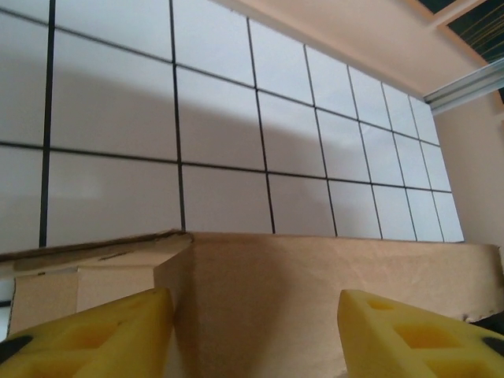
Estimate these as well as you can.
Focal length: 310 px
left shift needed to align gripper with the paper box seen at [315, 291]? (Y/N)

N.

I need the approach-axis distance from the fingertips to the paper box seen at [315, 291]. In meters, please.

~0.011 meters.

